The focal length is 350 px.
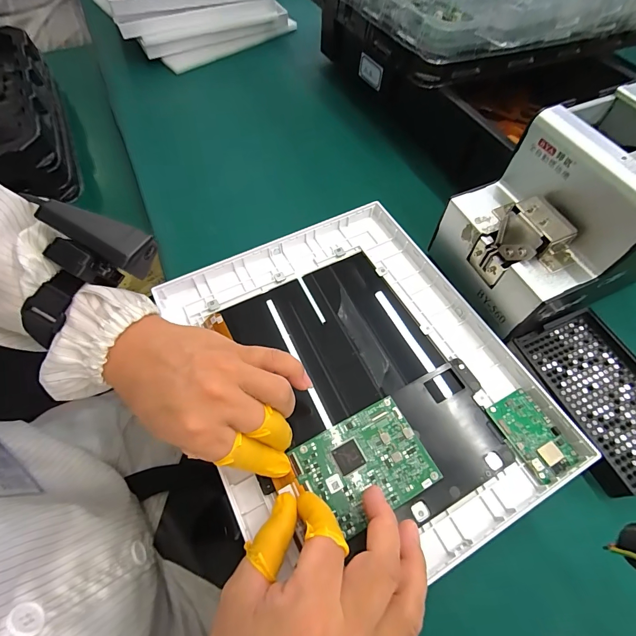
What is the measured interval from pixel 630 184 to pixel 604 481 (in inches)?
8.69

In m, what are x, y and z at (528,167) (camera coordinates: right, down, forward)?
(0.181, -0.129, 0.303)

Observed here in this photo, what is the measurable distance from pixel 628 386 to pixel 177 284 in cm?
41.3

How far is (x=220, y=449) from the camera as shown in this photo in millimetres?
210

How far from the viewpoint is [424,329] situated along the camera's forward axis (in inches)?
12.81

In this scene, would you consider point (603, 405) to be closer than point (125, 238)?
No

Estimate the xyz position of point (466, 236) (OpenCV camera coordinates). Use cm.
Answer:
(13.4, -7.3, 31.7)

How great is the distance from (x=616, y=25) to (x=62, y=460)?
2.628 feet

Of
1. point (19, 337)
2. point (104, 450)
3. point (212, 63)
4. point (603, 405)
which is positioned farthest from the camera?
point (212, 63)

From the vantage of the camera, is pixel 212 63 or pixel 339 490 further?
pixel 212 63

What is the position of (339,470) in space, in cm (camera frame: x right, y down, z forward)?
(1.6, 11.1, 25.8)

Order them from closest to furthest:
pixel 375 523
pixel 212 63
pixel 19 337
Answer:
pixel 375 523, pixel 19 337, pixel 212 63

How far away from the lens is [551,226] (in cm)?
27.5

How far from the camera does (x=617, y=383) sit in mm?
305

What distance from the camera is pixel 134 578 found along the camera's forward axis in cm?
27.5

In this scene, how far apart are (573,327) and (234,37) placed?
2.301ft

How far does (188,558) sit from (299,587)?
287 mm

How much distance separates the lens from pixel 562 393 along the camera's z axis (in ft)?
0.98

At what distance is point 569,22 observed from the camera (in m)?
0.38

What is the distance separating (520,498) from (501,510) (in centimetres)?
1.9

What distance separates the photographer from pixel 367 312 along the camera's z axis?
1155mm

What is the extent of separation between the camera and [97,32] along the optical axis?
2.173ft

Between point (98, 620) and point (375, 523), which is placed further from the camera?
point (98, 620)
